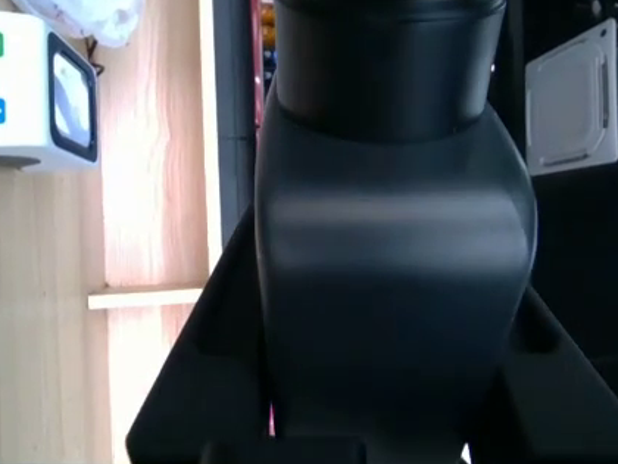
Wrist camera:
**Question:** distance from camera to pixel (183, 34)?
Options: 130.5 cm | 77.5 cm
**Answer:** 77.5 cm

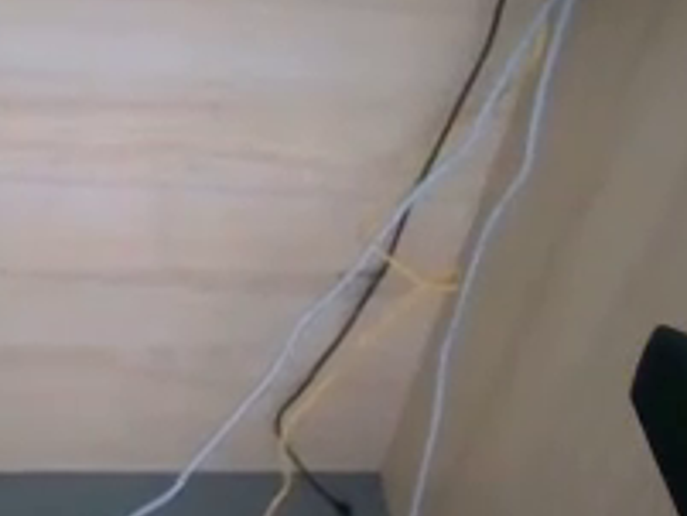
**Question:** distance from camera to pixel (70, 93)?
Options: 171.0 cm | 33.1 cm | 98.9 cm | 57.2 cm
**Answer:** 98.9 cm

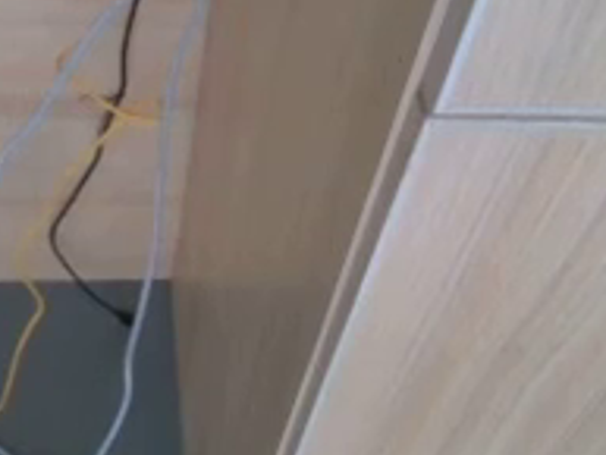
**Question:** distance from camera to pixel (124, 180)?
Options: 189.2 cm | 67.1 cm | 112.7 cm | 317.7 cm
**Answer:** 112.7 cm

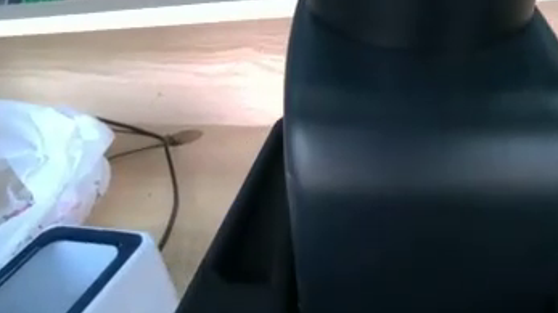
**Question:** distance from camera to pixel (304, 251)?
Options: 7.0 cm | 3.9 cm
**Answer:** 7.0 cm

